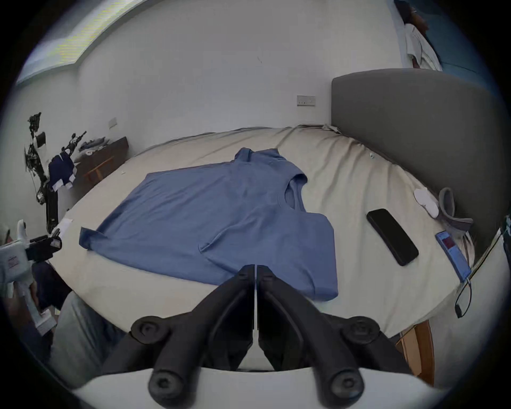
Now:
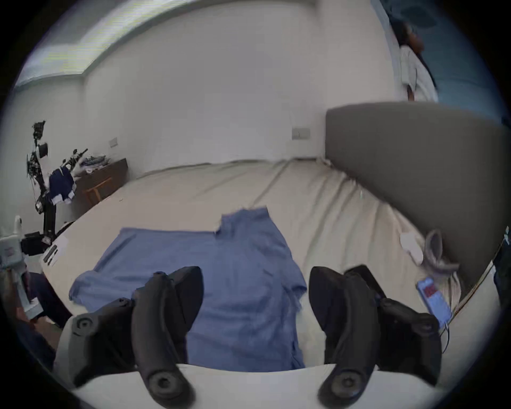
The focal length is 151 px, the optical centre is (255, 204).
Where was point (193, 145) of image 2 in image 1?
[195, 116]
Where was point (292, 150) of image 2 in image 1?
[297, 117]
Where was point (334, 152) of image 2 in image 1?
[341, 119]
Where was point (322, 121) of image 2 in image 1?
[328, 89]
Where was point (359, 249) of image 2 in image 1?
[377, 197]
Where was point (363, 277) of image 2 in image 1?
[386, 220]
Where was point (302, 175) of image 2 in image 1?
[310, 138]
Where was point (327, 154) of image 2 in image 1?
[333, 122]
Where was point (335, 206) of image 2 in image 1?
[347, 162]
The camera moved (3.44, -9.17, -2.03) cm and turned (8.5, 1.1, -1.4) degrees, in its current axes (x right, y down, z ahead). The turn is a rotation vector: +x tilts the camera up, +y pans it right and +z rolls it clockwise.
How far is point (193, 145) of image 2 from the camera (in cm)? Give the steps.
Same point in image 1: (195, 116)
Lens distortion: too large to triangulate
Estimated depth ≈ 133.2 cm
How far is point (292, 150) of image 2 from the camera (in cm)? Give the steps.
Same point in image 1: (297, 117)
Lens distortion: too large to triangulate
Estimated depth ≈ 134.8 cm
